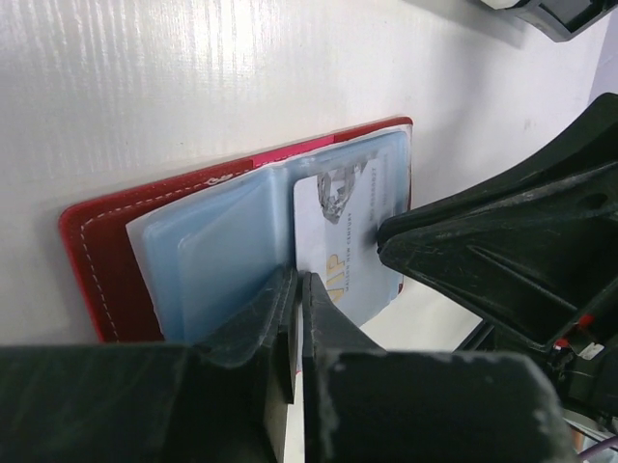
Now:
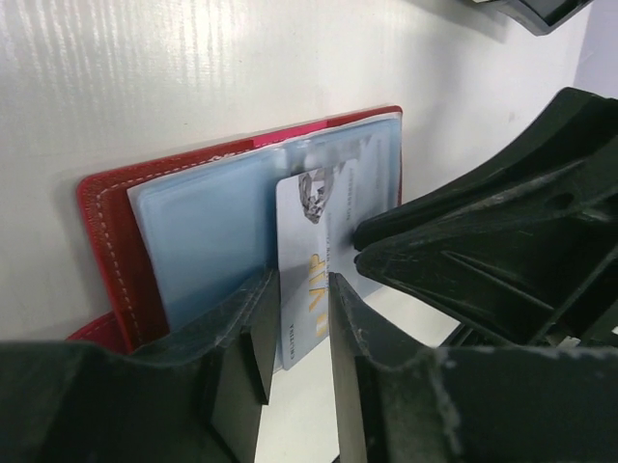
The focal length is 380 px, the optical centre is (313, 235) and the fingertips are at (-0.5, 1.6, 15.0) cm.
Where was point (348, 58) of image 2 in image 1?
[357, 68]
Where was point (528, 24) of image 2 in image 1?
[549, 30]
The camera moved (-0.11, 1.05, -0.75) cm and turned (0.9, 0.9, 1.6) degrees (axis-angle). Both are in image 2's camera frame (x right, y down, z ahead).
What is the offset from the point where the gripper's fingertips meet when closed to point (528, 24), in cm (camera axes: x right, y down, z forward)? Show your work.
In image 1: (549, 30)
Lens distortion: small
Corrected for the turn = (549, 30) rotated by (-0.9, -0.9, -1.6) degrees = (533, 33)
Disparity in y = 33 - 24 = 9 px, too small to triangulate
Estimated depth: about 24.3 cm
Right of the camera: about 14.0 cm
Down from the camera: about -13.7 cm
Offset = (right, down, depth) - fingertips = (14.0, -13.7, 24.3) - (-0.5, 1.6, 15.0) = (14.5, -15.3, 9.3) cm
Between the fingers? no
